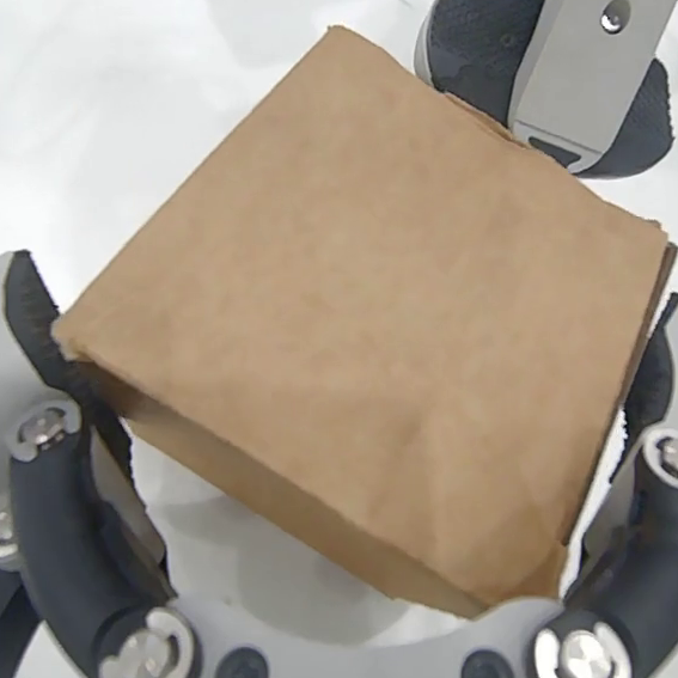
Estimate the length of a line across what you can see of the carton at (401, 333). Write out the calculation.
Real size ≈ 8.1 cm
Edges: (177, 190), (597, 458)
Size in the image = sqrt((597 - 177)^2 + (458 - 190)^2) = 498 px
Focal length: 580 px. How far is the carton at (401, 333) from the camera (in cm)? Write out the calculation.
Distance = focal length * real size / size in the image = 580 * 8.1 / 498 = 9.4 cm
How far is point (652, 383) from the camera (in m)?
0.101
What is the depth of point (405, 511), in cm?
7.8
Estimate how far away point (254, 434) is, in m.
0.077
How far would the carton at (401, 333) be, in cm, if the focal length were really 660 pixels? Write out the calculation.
Distance = focal length * real size / size in the image = 660 * 8.1 / 498 = 10.7 cm
